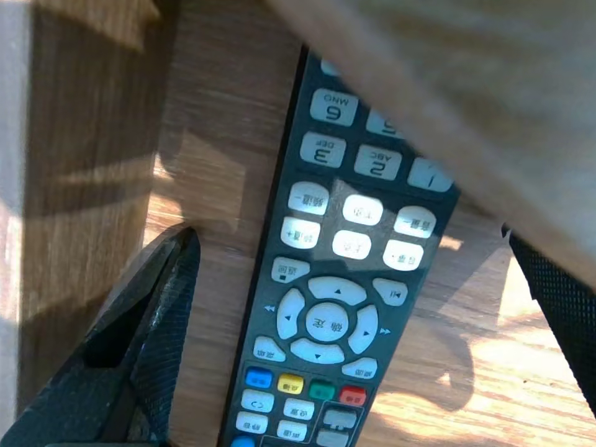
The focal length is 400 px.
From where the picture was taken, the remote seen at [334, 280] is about 0.122 metres away.
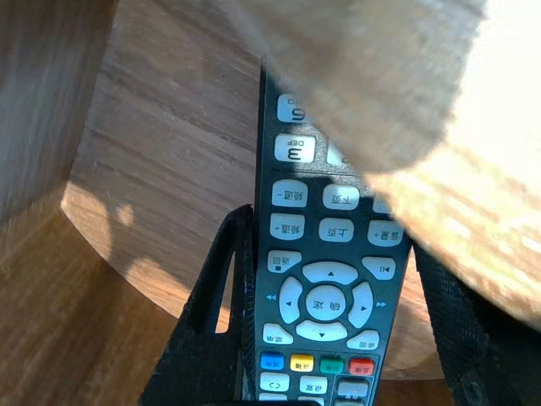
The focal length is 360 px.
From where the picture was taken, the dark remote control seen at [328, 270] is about 0.107 metres away.
